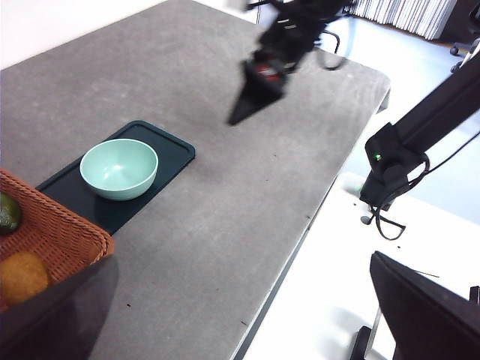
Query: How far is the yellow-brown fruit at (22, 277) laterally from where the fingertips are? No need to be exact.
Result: 27 centimeters left
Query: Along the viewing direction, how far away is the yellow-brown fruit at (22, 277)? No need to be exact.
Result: 42 centimeters
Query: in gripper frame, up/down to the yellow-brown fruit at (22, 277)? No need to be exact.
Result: 18 centimeters down
